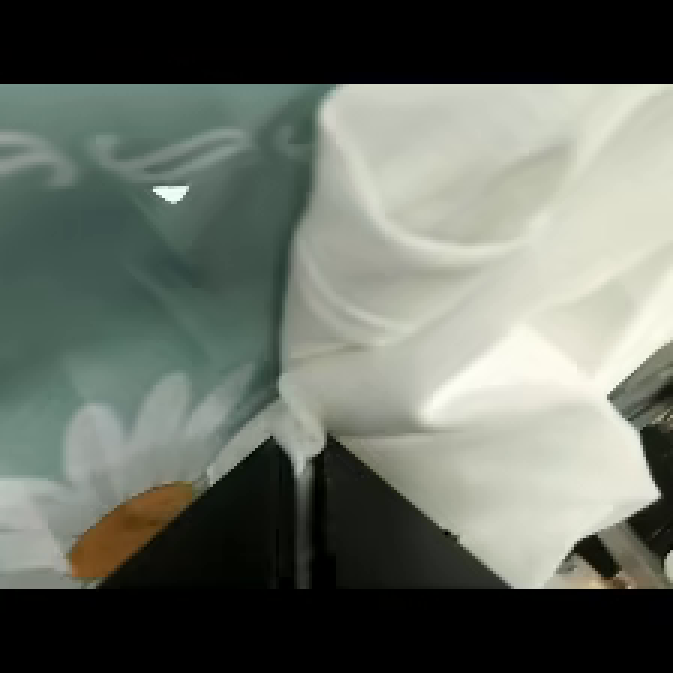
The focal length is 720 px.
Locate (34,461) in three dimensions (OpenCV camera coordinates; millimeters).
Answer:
(-62, 25, 160)

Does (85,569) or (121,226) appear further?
(85,569)

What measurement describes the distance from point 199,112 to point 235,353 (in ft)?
0.229

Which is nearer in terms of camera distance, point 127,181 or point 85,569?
point 127,181

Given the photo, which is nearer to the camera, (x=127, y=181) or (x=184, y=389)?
(x=127, y=181)

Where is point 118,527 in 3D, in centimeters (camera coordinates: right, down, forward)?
(-5.4, 4.9, 19.9)

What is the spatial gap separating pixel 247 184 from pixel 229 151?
0.010 meters

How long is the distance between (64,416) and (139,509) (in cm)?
5.3

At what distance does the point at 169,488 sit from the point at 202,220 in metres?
0.089

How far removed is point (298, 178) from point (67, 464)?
8.4 centimetres

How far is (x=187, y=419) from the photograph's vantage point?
0.617ft

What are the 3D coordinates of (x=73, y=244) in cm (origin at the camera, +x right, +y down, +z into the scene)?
(-4.3, -1.8, 12.9)

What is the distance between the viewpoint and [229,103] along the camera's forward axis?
130 millimetres

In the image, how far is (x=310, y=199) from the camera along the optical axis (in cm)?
16.2

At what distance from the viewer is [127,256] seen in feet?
0.455

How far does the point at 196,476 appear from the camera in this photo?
0.687 ft

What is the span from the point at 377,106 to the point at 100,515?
124 mm

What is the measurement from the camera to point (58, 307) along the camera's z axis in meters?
0.136

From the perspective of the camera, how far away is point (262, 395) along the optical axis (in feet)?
0.670

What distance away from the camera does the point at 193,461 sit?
0.668 ft

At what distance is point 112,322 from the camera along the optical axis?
0.484 feet
